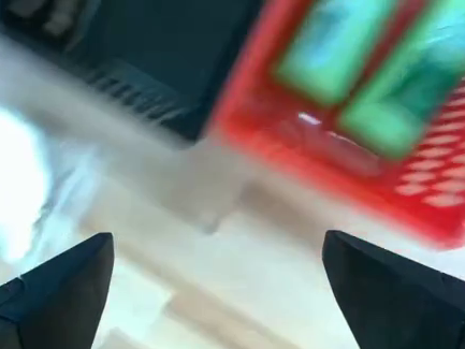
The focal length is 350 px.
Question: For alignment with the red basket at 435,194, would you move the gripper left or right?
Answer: right

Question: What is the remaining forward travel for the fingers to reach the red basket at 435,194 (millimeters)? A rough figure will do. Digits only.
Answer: 54

